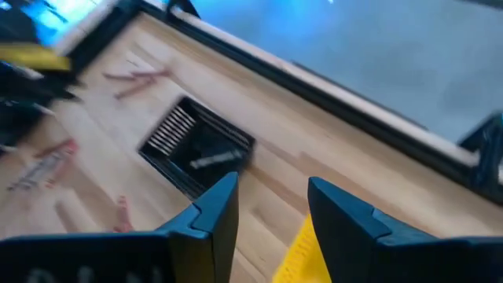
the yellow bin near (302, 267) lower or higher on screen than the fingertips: lower
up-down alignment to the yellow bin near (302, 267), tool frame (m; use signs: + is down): +0.194
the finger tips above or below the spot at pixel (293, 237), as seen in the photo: above
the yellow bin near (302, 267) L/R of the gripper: right
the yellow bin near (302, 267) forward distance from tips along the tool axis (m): 0.138
